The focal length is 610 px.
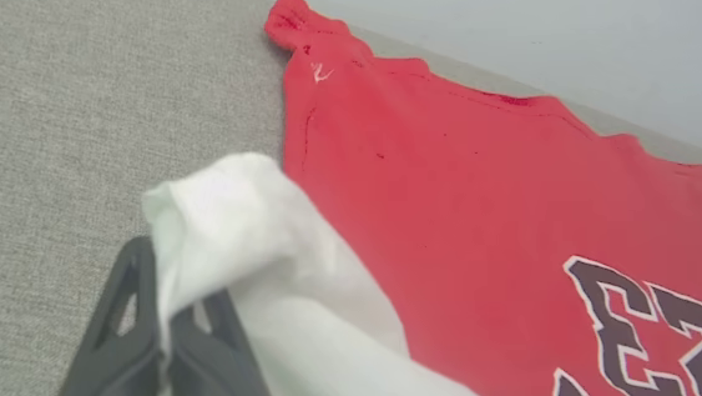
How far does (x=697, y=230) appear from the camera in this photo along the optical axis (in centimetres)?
41.7

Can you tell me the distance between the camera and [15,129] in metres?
0.21

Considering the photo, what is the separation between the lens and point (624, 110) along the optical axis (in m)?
0.77

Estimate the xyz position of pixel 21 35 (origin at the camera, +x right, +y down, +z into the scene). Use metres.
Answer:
(-0.150, -0.077, 0.259)

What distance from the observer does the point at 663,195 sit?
1.421ft

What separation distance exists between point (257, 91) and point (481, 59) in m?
0.43

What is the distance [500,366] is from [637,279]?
127mm

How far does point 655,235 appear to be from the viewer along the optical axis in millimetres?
391

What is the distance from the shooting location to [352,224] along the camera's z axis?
0.27 m

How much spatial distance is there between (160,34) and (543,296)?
8.88 inches

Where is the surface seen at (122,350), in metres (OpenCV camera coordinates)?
(-0.028, 0.019, 0.071)

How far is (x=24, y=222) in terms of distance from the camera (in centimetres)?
18.9

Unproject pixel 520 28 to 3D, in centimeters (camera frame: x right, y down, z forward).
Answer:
(16.2, -16.9, 67.7)

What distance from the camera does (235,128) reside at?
282 millimetres

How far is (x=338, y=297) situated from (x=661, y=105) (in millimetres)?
750

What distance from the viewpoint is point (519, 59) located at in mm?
702

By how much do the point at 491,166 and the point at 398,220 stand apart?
0.304 ft

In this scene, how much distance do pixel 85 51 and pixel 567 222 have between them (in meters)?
0.26
